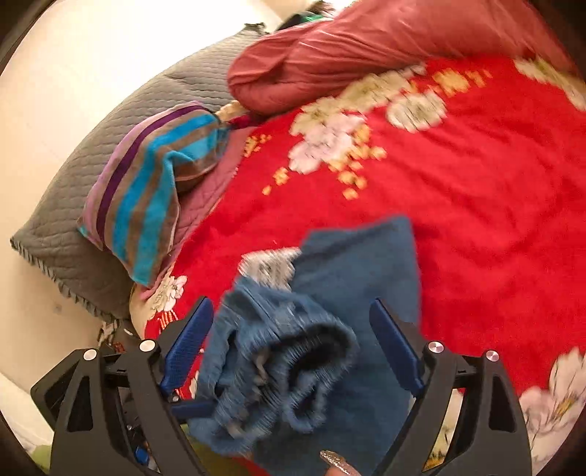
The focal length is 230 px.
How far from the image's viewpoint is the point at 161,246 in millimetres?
520

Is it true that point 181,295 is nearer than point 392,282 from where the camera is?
No

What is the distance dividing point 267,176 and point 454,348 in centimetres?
40.8

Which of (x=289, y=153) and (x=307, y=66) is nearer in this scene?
(x=289, y=153)

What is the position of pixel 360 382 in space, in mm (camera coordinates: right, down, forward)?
(45, 91, 120)

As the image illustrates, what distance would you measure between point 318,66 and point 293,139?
24.7 centimetres

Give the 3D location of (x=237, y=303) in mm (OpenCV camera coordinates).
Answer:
(-44, 51, 178)

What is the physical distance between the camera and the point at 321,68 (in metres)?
0.46

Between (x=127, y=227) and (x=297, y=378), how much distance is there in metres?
0.59

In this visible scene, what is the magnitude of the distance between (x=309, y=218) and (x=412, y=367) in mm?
230

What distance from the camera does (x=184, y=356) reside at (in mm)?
76

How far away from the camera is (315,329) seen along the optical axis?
0.400 feet

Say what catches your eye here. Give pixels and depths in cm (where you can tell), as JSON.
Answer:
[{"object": "pants", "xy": [293, 351], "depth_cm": 12.0}, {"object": "grey quilted pillow", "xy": [73, 227]}]

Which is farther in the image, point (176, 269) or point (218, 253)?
point (176, 269)

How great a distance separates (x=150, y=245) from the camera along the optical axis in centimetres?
50.8

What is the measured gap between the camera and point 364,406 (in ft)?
0.35

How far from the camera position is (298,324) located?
122mm

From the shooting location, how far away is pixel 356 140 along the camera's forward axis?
312 mm
